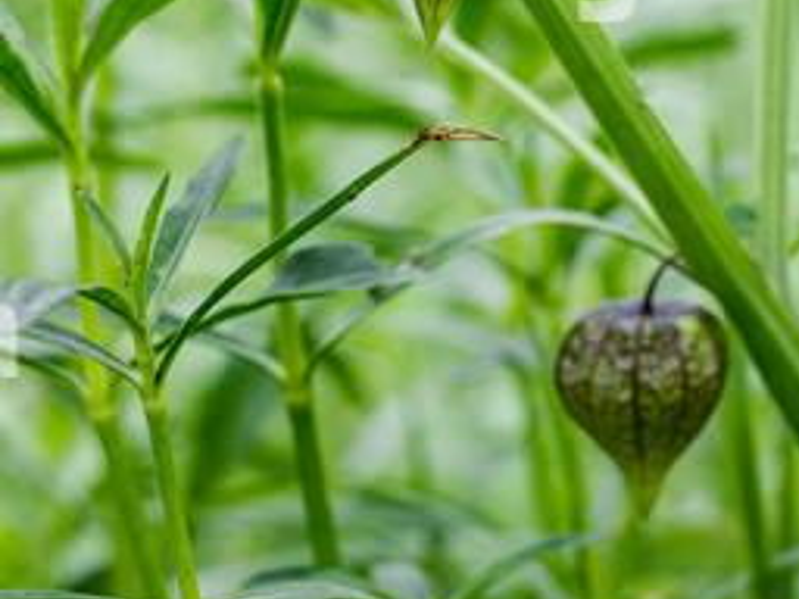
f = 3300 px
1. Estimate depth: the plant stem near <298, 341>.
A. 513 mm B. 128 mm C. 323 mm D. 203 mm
A
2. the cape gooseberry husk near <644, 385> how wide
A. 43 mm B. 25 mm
B
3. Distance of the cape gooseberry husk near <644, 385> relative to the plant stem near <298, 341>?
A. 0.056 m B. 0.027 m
A
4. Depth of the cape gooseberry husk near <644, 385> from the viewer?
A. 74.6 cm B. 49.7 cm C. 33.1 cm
B
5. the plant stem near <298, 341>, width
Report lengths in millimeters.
4 mm
